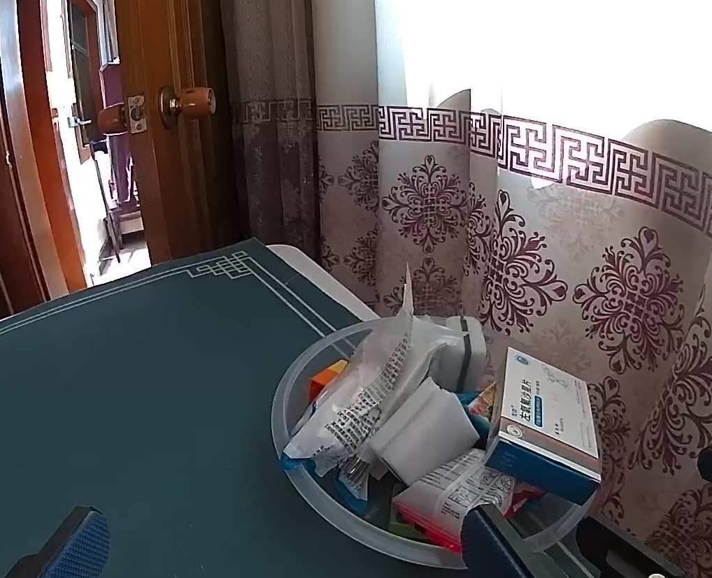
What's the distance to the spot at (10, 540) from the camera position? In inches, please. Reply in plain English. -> The camera sees the spot at (10, 540) at a depth of 6.9 in.
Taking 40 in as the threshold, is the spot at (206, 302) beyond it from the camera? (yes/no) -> No.
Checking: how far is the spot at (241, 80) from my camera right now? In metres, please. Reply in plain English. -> The distance between the lens and the spot at (241, 80) is 0.820 m.
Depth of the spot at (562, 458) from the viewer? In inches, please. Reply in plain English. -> Along the camera's viewing axis, the spot at (562, 458) is 7.3 in out.
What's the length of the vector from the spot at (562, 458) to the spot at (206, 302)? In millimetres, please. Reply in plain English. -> The segment joining the spot at (562, 458) and the spot at (206, 302) has a length of 381 mm.
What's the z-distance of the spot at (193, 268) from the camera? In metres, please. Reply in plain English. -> The distance from the camera to the spot at (193, 268) is 0.526 m.
